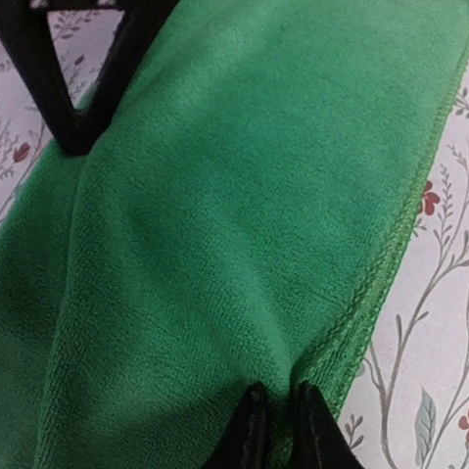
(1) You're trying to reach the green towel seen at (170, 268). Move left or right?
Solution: It's left for the green towel.
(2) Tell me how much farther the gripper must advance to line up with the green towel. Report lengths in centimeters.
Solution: 2.4 cm along the approach axis.
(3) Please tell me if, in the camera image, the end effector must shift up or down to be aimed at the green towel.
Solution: Move the hand up.
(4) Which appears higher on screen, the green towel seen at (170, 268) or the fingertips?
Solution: In the camera image, the green towel seen at (170, 268) appears higher than the fingertips.
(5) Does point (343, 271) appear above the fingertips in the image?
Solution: Yes.
